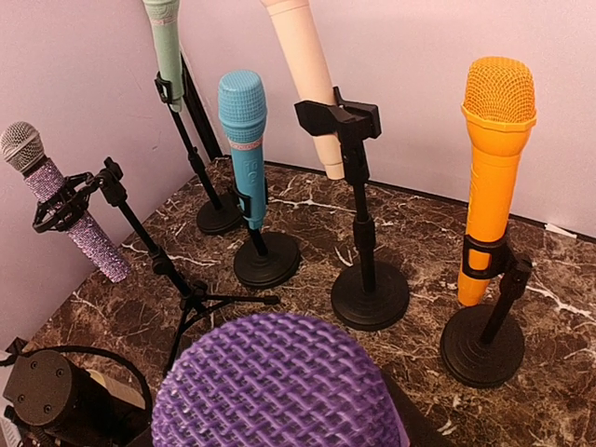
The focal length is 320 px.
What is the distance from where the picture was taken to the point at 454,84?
404 mm

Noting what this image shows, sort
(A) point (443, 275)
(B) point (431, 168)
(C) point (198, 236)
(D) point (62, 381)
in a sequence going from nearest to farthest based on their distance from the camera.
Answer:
1. (D) point (62, 381)
2. (A) point (443, 275)
3. (B) point (431, 168)
4. (C) point (198, 236)

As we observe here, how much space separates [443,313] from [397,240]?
0.148m

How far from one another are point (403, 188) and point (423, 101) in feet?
0.609

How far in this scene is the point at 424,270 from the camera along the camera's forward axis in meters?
0.435

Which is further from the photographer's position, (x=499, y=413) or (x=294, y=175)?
(x=294, y=175)

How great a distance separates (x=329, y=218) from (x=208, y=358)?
0.522m

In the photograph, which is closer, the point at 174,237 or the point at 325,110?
the point at 325,110

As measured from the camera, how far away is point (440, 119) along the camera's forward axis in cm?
45.9

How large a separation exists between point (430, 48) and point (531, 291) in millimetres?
378

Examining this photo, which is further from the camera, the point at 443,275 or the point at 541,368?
the point at 443,275

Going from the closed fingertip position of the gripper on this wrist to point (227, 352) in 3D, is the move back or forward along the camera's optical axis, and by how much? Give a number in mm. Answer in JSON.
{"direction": "back", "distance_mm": 42}

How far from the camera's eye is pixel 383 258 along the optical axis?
470 mm

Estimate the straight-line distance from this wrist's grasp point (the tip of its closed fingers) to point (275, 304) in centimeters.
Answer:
37.3

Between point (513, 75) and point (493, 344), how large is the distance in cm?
31.1

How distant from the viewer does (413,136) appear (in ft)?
1.674

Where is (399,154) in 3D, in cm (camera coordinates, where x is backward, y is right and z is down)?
(-55.4, 20.2, -12.8)

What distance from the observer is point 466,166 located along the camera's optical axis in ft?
1.583

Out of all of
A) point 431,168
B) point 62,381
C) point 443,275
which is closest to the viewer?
point 62,381

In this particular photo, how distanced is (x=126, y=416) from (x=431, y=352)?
338 mm

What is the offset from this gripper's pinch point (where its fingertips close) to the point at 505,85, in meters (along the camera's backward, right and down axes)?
(-0.041, 0.117, -0.127)

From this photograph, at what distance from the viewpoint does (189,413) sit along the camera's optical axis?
0.045 meters

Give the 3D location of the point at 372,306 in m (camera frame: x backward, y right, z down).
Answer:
(-0.399, 0.108, 0.108)

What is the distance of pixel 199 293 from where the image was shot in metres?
0.442

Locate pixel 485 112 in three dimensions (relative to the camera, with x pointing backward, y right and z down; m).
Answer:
(-0.151, 0.112, -0.064)

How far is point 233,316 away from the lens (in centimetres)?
46.2

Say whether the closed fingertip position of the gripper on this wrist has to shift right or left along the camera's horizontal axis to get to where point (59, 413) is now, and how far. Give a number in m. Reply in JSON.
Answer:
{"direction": "left", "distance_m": 0.139}
